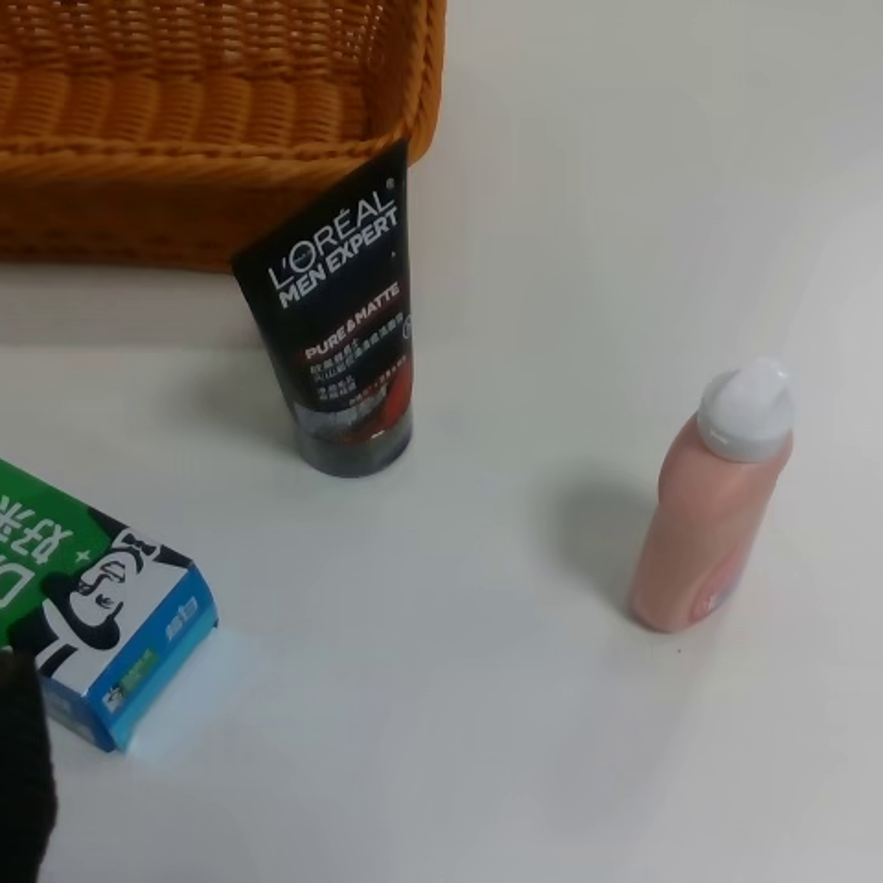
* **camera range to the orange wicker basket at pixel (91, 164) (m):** 0.423
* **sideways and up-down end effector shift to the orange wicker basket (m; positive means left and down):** [0.148, -0.012]
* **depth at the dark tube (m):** 0.367
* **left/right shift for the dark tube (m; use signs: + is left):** 0.054
